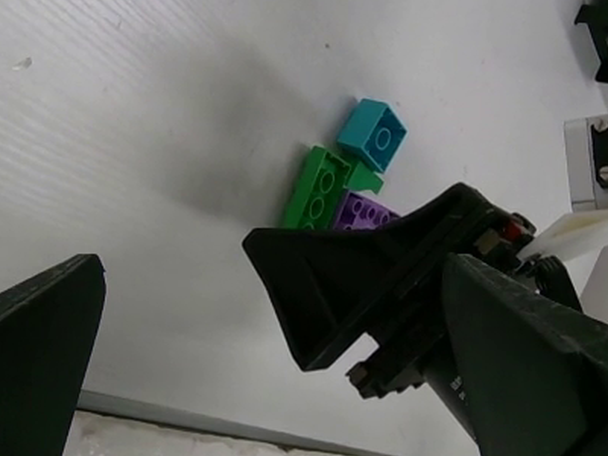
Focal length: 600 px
How far does the camera sit from the metal rail at (183,414)?
approximately 0.340 metres
From the camera, how far is the spot at (496,250)?
approximately 0.222 metres
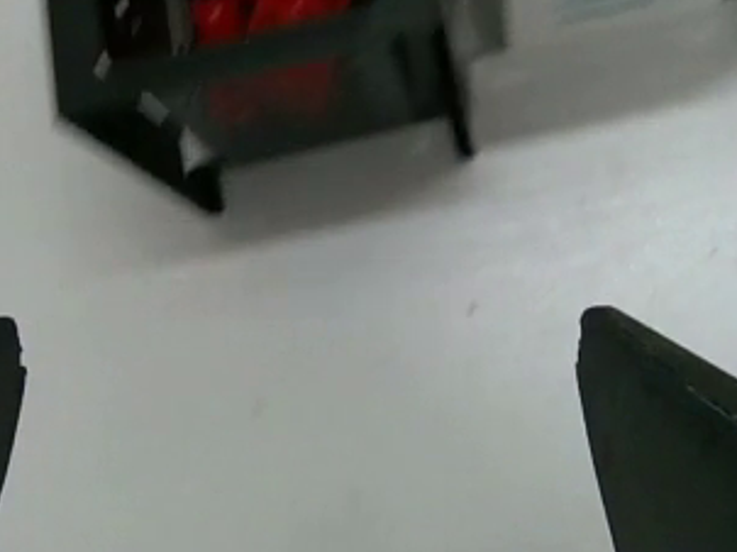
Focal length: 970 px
How far does the camera sit from the spot at (337,120)?
approximately 0.329 metres
From the camera, how far is the spot at (633,155)?
approximately 0.353 metres
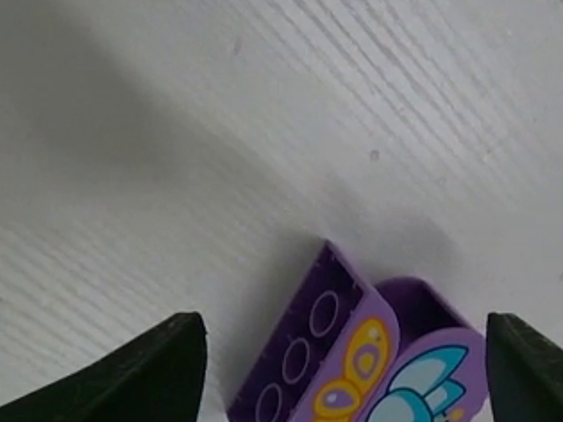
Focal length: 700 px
How far does the camera sit from the spot at (274,274)?
approximately 0.199 metres
From the camera, how far is the spot at (122,11)?
approximately 0.162 metres
